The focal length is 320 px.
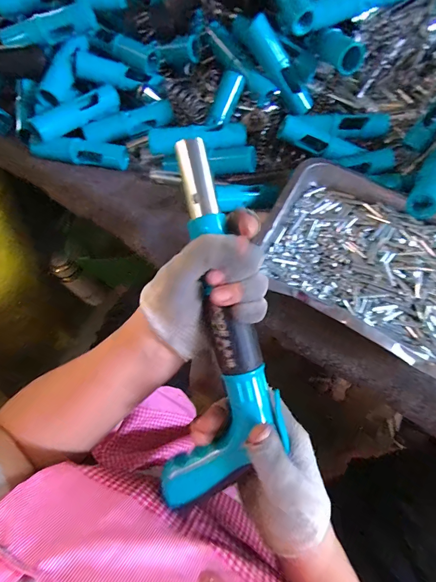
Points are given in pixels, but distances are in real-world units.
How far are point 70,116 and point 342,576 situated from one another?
532 mm

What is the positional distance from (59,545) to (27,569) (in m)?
0.019

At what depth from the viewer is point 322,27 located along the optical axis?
0.384 m

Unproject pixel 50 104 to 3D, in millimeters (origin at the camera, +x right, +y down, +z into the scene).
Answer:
(-203, -226, 388)

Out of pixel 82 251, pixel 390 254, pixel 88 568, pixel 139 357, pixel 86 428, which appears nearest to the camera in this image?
pixel 88 568

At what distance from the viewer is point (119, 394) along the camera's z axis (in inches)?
11.03

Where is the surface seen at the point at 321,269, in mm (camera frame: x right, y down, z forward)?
(114, -24, 352)

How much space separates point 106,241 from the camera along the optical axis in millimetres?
842

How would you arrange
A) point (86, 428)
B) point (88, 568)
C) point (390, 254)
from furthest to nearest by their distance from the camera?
point (390, 254)
point (86, 428)
point (88, 568)

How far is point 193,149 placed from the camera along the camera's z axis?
0.783 feet

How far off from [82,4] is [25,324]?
0.660 meters

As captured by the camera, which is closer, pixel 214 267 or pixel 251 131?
pixel 214 267

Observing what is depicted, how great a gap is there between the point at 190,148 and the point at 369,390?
0.303 m

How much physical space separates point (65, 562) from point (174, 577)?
6.7cm

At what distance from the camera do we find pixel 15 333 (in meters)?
0.771

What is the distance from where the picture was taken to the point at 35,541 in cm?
19.0

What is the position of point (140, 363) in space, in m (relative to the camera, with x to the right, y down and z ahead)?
(-0.064, 0.060, 0.264)

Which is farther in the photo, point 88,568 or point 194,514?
point 194,514

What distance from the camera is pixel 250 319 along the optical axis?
9.22 inches

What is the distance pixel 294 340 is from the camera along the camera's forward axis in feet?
1.187

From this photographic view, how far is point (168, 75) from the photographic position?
0.421 m

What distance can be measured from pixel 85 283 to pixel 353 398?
0.730 metres
